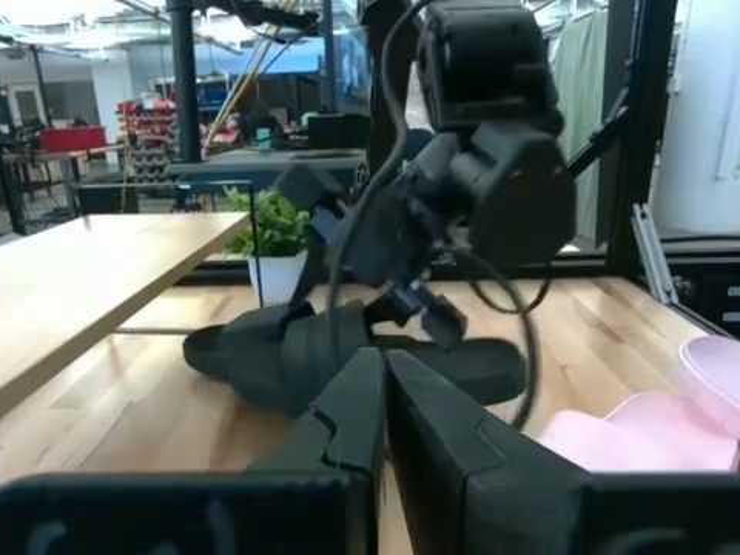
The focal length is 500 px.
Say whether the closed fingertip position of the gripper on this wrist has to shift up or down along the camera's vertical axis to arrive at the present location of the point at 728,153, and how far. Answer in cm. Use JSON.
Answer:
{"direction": "up", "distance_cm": 86.5}

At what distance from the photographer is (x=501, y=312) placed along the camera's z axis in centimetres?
62.9

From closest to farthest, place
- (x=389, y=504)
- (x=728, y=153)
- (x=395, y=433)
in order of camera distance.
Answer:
(x=395, y=433) → (x=389, y=504) → (x=728, y=153)

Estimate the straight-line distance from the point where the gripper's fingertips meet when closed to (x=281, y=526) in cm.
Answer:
7.5

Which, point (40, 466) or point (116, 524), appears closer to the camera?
point (116, 524)

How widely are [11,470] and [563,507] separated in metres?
0.47

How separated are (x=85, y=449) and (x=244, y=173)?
2.558 ft

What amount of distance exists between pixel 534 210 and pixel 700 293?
774 mm

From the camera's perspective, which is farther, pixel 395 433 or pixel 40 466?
pixel 40 466

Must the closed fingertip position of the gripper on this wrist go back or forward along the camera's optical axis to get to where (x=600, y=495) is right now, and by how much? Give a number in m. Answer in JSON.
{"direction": "back", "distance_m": 0.074}

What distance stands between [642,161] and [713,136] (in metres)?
3.53

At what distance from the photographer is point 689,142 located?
3597mm

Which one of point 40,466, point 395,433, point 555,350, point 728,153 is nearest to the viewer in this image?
point 395,433

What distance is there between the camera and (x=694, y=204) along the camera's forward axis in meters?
3.68

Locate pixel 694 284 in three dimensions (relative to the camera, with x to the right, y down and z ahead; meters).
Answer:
(0.545, 0.012, 0.873)

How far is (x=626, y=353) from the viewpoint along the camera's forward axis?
0.55m

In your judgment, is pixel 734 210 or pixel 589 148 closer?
pixel 589 148

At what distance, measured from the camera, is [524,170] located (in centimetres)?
25.9

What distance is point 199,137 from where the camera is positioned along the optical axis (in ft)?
3.78

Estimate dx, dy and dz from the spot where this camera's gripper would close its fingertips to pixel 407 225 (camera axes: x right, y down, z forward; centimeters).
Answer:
(1.9, -5.1, 19.5)

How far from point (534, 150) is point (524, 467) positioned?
0.23 meters

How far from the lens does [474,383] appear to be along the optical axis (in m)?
0.30

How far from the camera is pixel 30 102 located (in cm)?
366.9

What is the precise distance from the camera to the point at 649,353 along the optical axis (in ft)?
1.80

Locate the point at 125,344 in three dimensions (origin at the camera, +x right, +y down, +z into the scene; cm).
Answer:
(-30.0, 8.2, 58.9)

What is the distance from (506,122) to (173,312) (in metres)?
0.55

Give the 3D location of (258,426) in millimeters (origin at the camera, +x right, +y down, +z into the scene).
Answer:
(-99, 131, 433)
